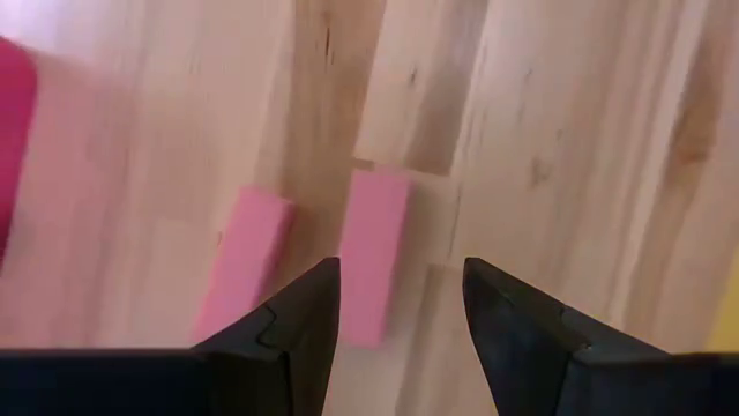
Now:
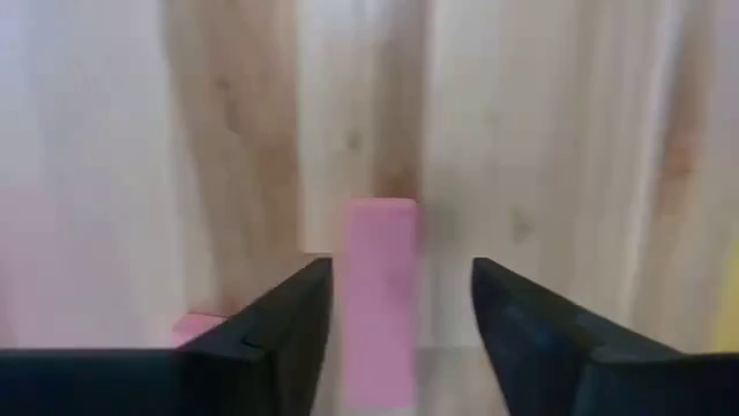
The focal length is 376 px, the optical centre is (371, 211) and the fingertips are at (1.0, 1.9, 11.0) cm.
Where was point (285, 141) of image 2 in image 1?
[361, 68]
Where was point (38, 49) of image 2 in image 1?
out of view
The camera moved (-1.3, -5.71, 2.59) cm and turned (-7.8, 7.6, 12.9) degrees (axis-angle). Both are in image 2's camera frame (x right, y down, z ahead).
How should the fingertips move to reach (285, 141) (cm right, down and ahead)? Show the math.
Match in image 1: (361, 68)
Lens distortion: small
Corrected for the turn = (361, 68) rotated by (7.8, -7.6, -12.9) degrees = (268, 15)
Shift in y = 15 - 141 = -126 px
Pixels from centre = 15 - 211 = -196 px
Depth = (focal length · move down - pixels from centre · move ahead) / shift = (376 · (-5.71) - (-196) · 2.59) / (-126) = (-2146.96 - (-507.64)) / (-126) = -1639.32 / (-126) = 13.0 cm
Right of the camera = (x - centre x) · depth / focal length = (285 - 371) · 13.0 / 376 = -3.0 cm
Down from the camera = (y - centre y) · depth / focal length = (141 - 211) · 13.0 / 376 = -2.4 cm
Offset = (right, down, depth) - fingertips = (-3.0, -2.4, 13.0) - (1.0, 1.9, 11.0) = (-4.0, -4.3, 2.0) cm
Between the fingers? no
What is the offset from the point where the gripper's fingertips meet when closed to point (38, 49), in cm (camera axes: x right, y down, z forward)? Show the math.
Match in image 1: out of view, so can't triangulate
Depth by eye ≈ 11.8 cm
Right of the camera ≈ -10.6 cm
Down from the camera ≈ -5.2 cm
Offset = (right, down, depth) - fingertips = (-10.6, -5.2, 11.8) - (1.0, 1.9, 11.0) = (-11.6, -7.1, 0.8) cm
Between the fingers? no
